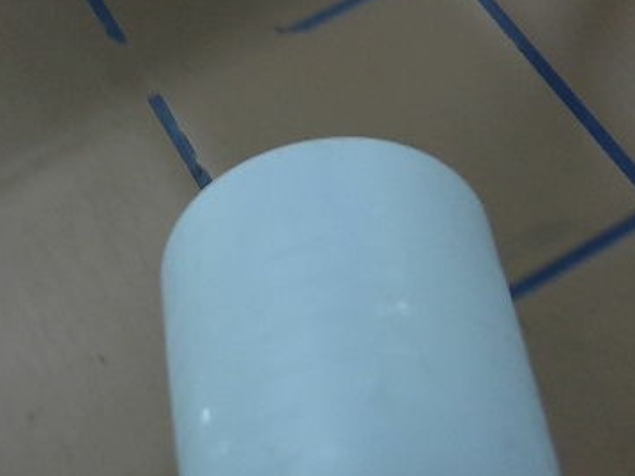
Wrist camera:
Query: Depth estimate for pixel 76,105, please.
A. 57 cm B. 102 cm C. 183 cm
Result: A
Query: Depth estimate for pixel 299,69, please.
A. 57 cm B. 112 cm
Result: A
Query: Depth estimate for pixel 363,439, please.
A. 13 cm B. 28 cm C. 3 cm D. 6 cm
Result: A
